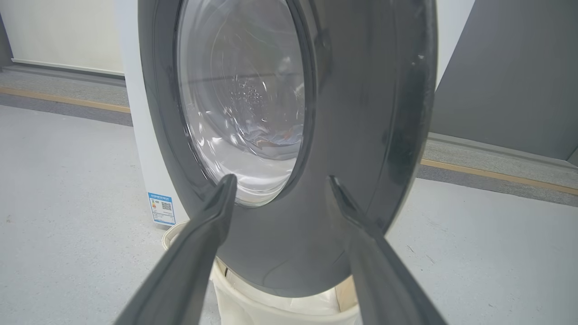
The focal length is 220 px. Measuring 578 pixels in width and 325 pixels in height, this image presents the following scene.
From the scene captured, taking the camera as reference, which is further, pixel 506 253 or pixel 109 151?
pixel 109 151

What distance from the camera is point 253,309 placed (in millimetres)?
375

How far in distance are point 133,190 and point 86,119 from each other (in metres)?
0.88

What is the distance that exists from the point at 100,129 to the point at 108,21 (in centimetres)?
64.9

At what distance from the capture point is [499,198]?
4.121 ft

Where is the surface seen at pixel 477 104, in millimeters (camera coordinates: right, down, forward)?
(1278, -468, 1436)

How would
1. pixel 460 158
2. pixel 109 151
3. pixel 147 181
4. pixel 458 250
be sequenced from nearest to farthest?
pixel 147 181
pixel 458 250
pixel 109 151
pixel 460 158

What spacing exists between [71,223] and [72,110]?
3.272ft

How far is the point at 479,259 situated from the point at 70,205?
1573 mm

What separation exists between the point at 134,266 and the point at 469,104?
6.575 ft

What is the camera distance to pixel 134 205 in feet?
2.70

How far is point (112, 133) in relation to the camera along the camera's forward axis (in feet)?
4.11

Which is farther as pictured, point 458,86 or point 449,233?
point 458,86

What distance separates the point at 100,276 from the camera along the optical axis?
0.58 m

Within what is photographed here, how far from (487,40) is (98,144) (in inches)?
90.22

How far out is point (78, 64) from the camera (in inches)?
55.58

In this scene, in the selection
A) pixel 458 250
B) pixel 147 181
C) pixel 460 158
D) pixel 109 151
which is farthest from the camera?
pixel 460 158

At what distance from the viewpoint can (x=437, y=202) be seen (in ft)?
3.78

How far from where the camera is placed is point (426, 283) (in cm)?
71.3

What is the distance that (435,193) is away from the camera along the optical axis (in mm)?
1217

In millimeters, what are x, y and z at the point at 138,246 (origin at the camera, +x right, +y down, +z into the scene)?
(-468, 227, 680)

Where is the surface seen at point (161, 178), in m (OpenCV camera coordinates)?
(-0.356, 0.014, 0.615)

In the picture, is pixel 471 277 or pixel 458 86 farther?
pixel 458 86
